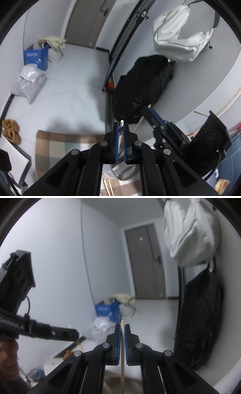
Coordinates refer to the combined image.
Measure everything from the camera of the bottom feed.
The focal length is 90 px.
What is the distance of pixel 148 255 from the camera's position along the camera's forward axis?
2.044 meters

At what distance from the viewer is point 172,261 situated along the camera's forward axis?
1807 millimetres

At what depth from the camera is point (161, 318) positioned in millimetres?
1390

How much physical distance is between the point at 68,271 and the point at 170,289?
7.119ft

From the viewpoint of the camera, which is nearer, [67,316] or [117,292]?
[67,316]

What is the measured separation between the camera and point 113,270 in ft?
5.979

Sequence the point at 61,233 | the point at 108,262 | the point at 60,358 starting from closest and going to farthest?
the point at 60,358, the point at 61,233, the point at 108,262

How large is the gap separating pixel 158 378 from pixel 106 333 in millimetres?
1116

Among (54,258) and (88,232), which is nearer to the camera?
(54,258)

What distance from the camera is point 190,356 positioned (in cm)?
24.2

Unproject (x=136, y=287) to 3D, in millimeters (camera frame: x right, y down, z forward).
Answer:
(385, -424, 2516)

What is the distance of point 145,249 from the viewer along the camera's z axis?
2.011 meters

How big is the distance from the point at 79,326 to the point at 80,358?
1.222 meters

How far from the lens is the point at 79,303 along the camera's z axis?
3.703 feet

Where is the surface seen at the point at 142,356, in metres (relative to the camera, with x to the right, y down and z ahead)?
(0.017, 0.047, 0.070)

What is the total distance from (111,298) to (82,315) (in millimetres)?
657

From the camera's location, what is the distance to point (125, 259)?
2.273m

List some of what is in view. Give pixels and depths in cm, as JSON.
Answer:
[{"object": "door", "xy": [144, 262], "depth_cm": 216.8}]
